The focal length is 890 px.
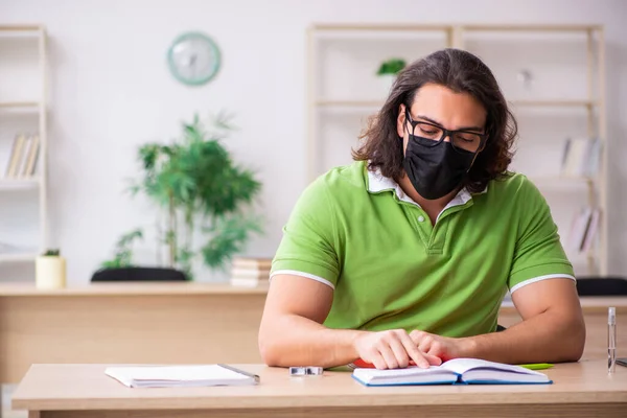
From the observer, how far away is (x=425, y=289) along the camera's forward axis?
188 cm

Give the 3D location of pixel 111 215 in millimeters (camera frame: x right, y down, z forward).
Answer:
(-1221, 41, 5363)

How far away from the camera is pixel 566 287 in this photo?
1.91m

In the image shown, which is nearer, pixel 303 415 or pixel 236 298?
pixel 303 415

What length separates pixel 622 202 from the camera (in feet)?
18.5

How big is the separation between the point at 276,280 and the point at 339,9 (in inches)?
154

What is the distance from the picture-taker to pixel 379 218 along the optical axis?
192 centimetres

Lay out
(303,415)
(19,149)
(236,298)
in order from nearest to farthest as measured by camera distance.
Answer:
(303,415)
(236,298)
(19,149)

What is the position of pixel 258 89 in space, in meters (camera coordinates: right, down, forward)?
(-0.33, -0.73, 5.42)

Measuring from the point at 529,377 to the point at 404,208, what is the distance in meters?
0.56

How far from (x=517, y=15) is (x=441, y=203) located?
3.92 m

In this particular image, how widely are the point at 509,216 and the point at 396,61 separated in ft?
11.0

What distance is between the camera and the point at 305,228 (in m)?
1.88

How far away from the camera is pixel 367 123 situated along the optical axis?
7.13ft

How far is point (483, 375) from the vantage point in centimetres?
147

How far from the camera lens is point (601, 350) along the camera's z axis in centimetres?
295

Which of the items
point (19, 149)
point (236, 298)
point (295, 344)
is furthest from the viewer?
point (19, 149)

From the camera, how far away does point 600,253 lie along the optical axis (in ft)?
17.3

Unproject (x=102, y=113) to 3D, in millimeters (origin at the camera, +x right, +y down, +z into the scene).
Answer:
(-1268, -576, 5348)

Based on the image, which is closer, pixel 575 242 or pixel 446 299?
pixel 446 299

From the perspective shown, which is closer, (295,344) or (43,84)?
(295,344)

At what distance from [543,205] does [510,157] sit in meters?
0.14

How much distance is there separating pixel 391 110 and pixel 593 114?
397 centimetres
